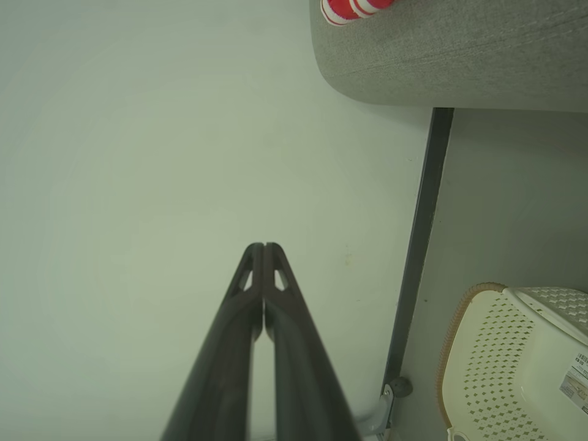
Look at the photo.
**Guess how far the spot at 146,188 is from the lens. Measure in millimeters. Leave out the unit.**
572

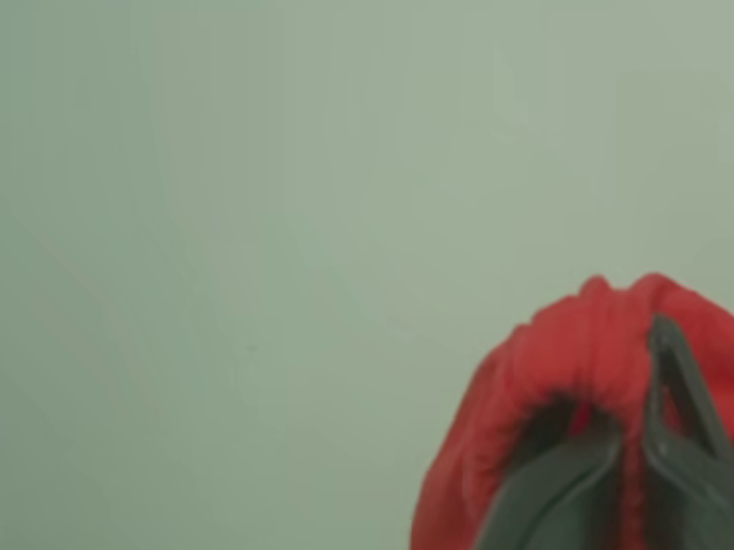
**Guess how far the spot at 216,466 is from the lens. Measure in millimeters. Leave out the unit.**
611

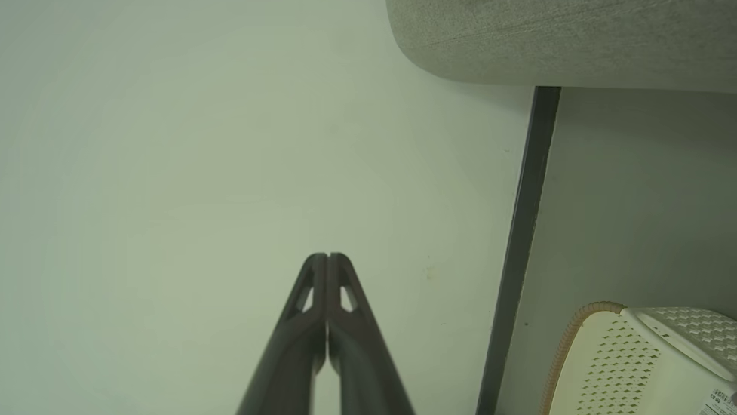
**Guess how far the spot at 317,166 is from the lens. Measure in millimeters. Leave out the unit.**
616

